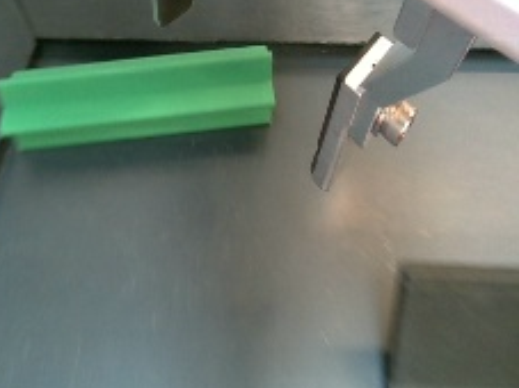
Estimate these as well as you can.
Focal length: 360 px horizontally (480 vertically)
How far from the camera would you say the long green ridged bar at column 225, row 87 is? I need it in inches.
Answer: The depth is 7.8 in.
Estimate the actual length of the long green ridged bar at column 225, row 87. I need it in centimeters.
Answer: Roughly 14.8 cm at its longest.
